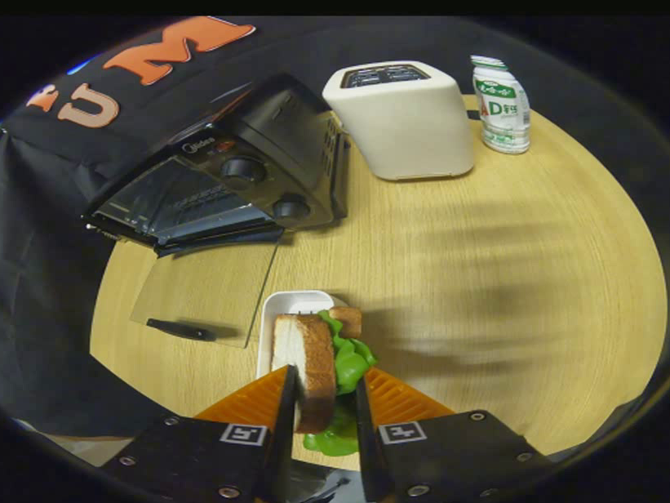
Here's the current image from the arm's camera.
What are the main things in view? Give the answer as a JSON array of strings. ["toaster oven", "toaster", "bottle", "bread", "green leaves", "white tray", "table", "gripper"]
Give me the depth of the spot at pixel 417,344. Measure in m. 0.219
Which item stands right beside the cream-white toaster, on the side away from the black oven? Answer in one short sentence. A white and green bottle stands next to the toaster.
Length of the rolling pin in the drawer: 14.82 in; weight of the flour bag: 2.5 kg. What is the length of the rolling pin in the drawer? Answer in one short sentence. The rolling pin in the drawer is 14.82 in long.
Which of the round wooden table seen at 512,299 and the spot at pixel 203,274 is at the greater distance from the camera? spot at pixel 203,274
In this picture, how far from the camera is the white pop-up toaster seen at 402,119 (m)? 0.221
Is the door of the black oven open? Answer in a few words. Yes, it is open.
